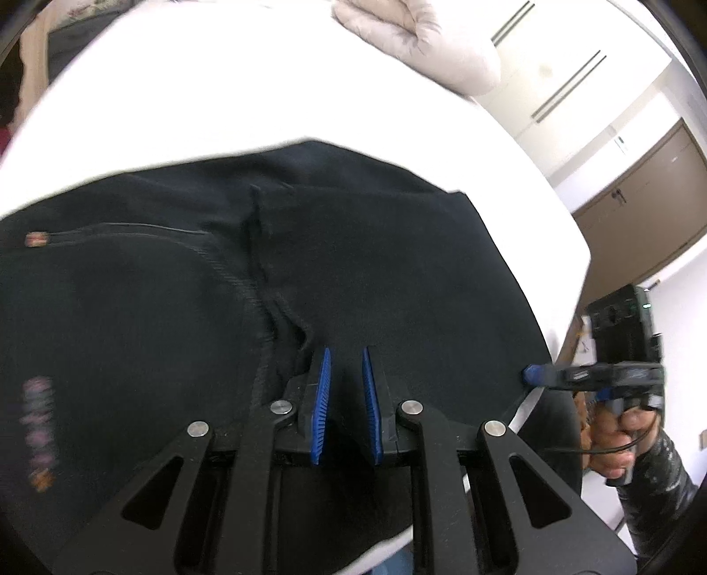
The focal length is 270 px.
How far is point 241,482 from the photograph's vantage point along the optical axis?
0.069 meters

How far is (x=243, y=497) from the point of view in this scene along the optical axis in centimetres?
6.2
